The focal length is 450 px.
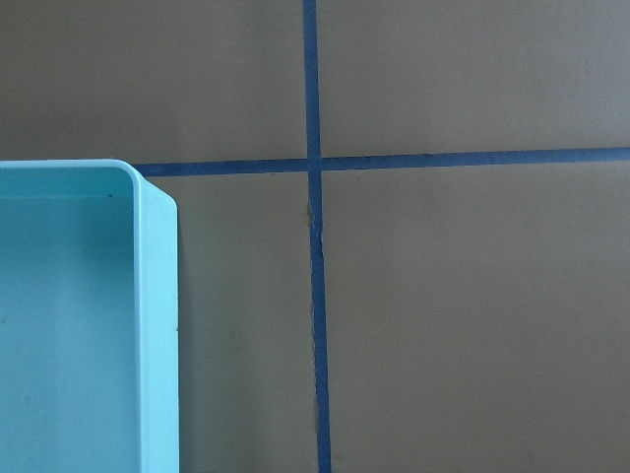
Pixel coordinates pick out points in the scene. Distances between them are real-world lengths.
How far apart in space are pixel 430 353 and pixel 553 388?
0.10 meters

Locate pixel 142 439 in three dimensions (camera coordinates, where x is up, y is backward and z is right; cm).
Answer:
(-11.3, -25.2, -9.6)

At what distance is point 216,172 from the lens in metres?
0.35

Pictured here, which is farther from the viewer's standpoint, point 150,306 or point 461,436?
point 461,436

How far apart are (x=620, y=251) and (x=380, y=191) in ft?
0.65

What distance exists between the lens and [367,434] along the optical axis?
35.6 centimetres

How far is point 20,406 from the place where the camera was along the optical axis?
343 mm

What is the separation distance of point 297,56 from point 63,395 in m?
0.32

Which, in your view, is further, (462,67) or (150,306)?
(462,67)

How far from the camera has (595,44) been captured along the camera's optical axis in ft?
1.18

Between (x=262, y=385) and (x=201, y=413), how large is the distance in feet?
0.17

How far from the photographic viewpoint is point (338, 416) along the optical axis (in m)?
0.36

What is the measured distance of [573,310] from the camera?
0.36 m

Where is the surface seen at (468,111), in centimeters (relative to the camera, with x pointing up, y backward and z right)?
(9.7, -35.7, 12.0)

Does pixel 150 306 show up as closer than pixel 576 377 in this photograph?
Yes

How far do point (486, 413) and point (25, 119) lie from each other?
1.402 ft

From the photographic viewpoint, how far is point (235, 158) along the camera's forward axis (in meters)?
0.35

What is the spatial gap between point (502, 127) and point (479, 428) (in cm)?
23.7

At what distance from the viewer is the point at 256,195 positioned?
35.4 cm

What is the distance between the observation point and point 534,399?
358 millimetres

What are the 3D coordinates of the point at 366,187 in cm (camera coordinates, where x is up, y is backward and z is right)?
(3.7, -35.6, 4.0)
